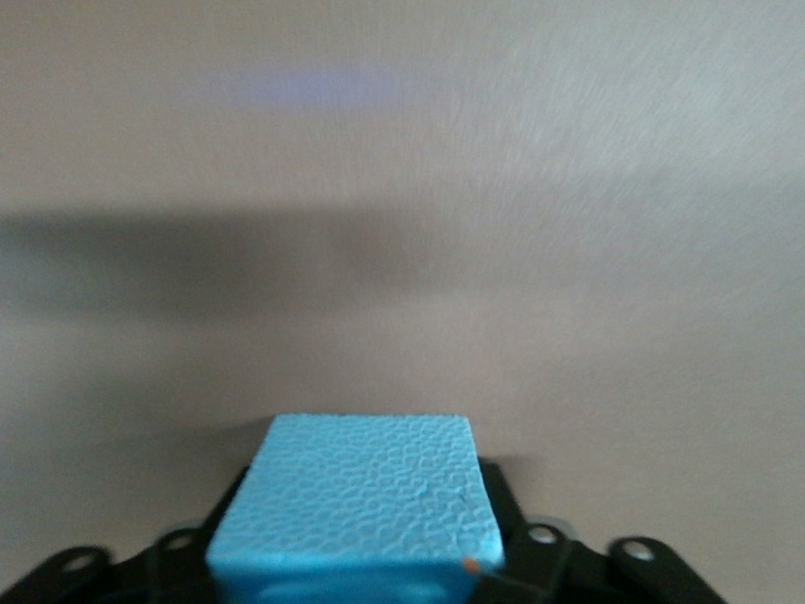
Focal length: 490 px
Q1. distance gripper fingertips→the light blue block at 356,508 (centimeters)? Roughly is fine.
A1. The fingertips are 6 cm from the light blue block at 356,508.

